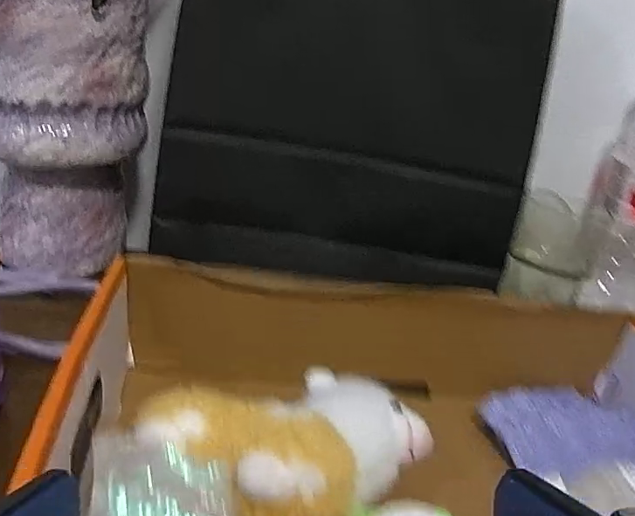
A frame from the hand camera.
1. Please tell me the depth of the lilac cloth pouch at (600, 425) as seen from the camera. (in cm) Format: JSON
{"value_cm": 35.7}
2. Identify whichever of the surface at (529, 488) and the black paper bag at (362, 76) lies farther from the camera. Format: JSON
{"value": "black paper bag at (362, 76)"}
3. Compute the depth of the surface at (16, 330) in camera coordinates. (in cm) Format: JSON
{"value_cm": 39.5}
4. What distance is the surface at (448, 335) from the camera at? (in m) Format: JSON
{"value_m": 0.383}
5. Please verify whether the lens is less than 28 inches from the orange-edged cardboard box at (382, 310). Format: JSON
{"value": true}
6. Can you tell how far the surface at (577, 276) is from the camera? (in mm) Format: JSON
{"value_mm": 517}
